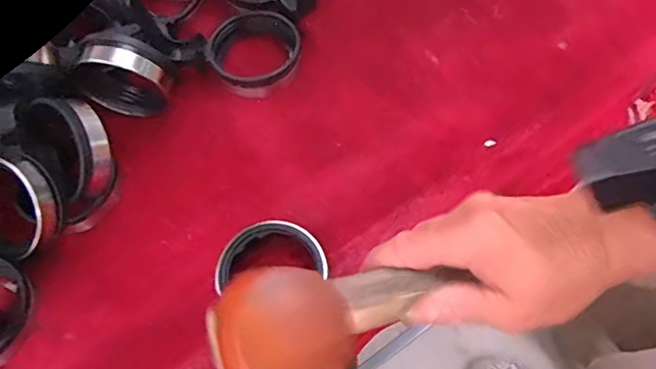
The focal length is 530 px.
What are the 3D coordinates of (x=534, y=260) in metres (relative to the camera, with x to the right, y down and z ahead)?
(0.099, 0.037, 0.254)

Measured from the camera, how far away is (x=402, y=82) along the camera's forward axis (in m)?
0.412

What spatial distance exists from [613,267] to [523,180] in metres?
0.135

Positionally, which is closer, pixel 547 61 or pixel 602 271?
pixel 602 271

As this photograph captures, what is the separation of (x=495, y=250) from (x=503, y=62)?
0.708 ft

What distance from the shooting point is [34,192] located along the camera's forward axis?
33.5cm

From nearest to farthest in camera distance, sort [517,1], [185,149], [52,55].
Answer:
[52,55] < [185,149] < [517,1]

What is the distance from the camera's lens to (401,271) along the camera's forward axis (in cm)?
27.8

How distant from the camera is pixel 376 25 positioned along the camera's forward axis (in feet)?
1.436

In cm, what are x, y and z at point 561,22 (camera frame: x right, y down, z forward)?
(19.2, -13.3, 43.4)

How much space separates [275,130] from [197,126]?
2.37 inches

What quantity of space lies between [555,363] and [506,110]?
76.4 centimetres

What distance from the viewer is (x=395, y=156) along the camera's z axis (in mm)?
390

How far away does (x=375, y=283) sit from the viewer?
0.275 meters

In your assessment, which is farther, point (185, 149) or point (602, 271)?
point (185, 149)

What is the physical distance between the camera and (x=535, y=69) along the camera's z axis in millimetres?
415

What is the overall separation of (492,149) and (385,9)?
154 millimetres

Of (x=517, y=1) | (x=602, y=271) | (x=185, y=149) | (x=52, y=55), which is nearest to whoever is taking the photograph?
(x=602, y=271)

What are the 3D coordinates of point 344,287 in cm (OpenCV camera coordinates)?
(0.9, 5.3, 27.2)

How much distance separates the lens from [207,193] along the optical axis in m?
0.383

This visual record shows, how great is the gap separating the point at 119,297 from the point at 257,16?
238 millimetres

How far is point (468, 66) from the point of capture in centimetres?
41.9

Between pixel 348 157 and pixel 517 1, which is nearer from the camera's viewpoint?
pixel 348 157
